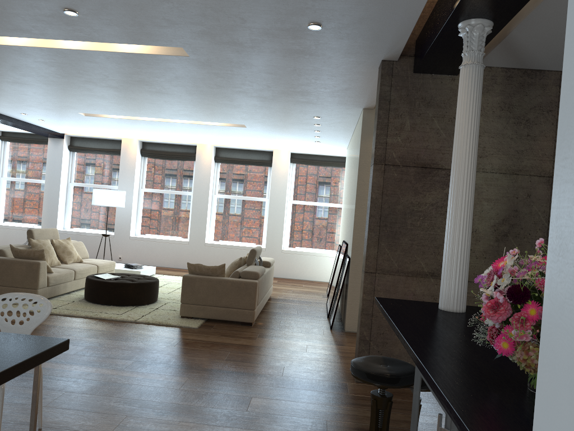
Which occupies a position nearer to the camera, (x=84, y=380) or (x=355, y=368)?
(x=355, y=368)

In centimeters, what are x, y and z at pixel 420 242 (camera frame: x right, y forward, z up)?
(123, 458, -25)

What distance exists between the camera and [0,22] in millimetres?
4458

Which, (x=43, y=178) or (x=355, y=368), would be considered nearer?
(x=355, y=368)

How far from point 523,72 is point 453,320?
271 centimetres

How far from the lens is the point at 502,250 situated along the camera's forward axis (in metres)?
4.53

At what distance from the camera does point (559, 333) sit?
0.94m

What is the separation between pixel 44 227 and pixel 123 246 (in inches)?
79.7

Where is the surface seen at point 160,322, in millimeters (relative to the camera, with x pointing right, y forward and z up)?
(-1581, 6216, -1335)

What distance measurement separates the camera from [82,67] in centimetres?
576

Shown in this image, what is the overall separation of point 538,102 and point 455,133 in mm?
1652

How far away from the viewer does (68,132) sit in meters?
11.7

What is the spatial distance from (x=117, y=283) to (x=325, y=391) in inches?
151

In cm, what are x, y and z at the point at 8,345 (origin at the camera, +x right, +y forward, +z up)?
(-138, 247, -64)

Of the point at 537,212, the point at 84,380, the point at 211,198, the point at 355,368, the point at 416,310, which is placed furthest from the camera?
the point at 211,198

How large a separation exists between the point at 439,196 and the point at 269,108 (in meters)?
3.35

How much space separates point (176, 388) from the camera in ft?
13.4

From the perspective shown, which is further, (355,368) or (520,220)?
(520,220)

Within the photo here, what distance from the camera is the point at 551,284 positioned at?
986 mm

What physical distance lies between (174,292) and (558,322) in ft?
26.2

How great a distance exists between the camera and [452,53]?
400 centimetres

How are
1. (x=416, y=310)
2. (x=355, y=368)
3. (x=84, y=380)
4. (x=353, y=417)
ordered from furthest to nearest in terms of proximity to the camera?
1. (x=84, y=380)
2. (x=353, y=417)
3. (x=416, y=310)
4. (x=355, y=368)

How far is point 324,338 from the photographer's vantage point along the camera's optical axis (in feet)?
20.3
